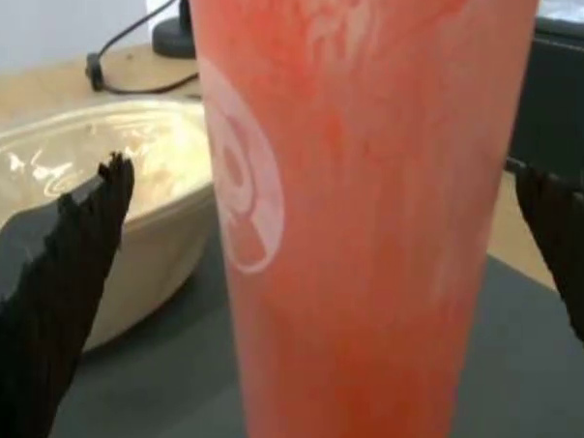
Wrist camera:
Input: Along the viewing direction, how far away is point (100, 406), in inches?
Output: 8.8 in
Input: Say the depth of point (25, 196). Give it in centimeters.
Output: 28.0 cm
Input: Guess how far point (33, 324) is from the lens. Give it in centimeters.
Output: 8.2 cm
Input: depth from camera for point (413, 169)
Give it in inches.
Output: 3.2 in
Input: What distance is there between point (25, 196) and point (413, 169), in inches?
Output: 10.6 in
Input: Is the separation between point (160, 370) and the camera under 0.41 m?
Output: yes
